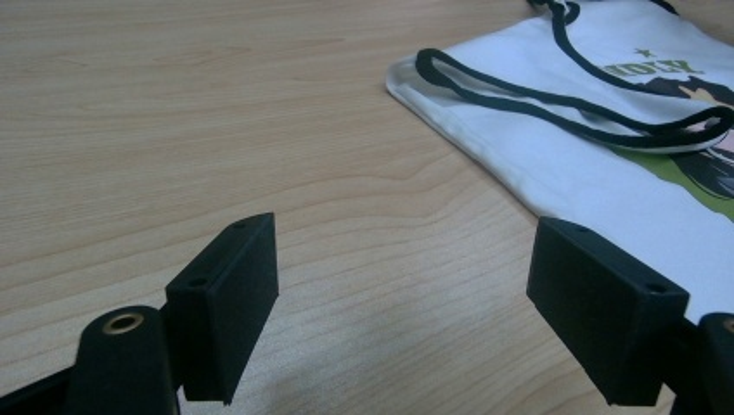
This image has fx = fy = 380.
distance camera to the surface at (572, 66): 27.4 cm.
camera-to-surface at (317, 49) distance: 27.6 cm.
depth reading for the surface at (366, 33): 30.2 cm.
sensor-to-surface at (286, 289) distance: 13.5 cm.
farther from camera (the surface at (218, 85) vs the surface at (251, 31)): The surface at (251, 31).
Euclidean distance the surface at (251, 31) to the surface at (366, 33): 8.9 cm.
